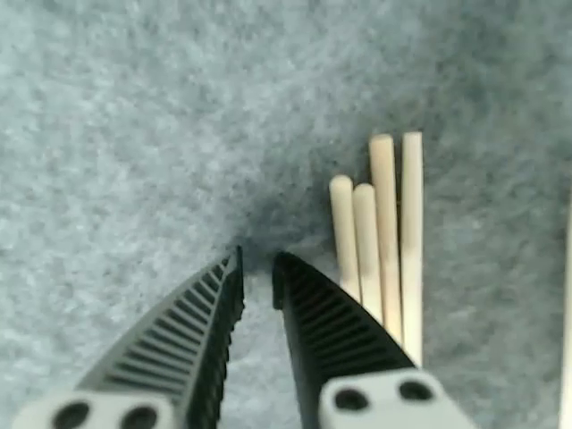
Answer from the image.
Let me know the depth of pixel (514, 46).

Somewhere near 9.3 cm.

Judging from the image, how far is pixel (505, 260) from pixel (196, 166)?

Roughly 9.4 cm.

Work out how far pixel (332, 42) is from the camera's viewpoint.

Its depth is about 9.1 cm.

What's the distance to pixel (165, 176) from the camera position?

10.4 cm or so.

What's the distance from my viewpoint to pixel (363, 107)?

9.8 cm or so.

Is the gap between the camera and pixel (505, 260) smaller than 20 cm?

Yep

